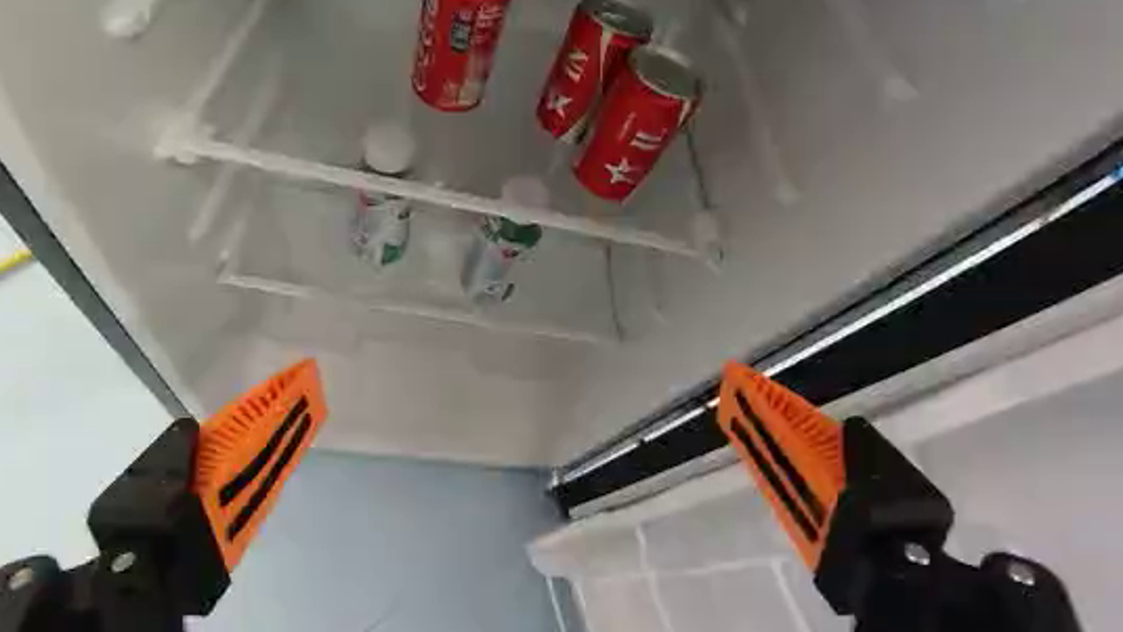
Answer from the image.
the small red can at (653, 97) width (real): 51 millimetres
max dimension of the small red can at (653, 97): 109 millimetres
